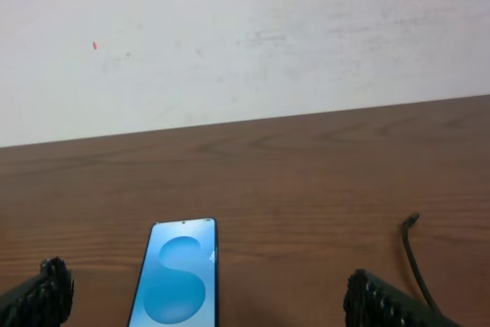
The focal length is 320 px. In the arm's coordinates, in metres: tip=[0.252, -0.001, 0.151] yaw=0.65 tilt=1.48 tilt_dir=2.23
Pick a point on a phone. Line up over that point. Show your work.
Phone: at (173, 319)
Spot straight below the gripper: below the image
Gap right in the image: about -0.046 m
Gap up in the image: about 0.098 m
Image right, in the arm's axes = (cos(yaw), sin(yaw)) = (cos(0.65), sin(0.65)) = (0.796, 0.605)
Image up, in the arm's axes = (-sin(yaw), cos(yaw)) = (-0.605, 0.796)
Move = gap right * image right + gap up * image up = -0.046 * (0.796, 0.605) + 0.098 * (-0.605, 0.796) = (-0.096, 0.050) m
New position = tip + move = (0.252, -0.001) + (-0.096, 0.050) = (0.156, 0.049) m
Length of the move = sqrt((-0.096)^2 + 0.050^2) = 0.108 m
Already lined up (within 0.02 m)? 0.108 >= 0.02, so no
